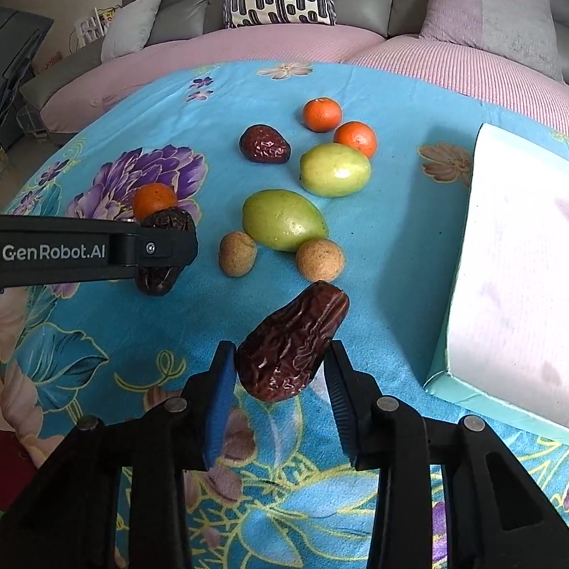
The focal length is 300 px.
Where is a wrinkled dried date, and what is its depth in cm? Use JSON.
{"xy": [291, 344], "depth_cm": 10.5}
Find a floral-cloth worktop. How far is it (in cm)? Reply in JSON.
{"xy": [395, 250], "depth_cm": 16.9}
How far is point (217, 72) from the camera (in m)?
0.412
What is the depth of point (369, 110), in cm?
27.8
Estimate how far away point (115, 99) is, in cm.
71.3
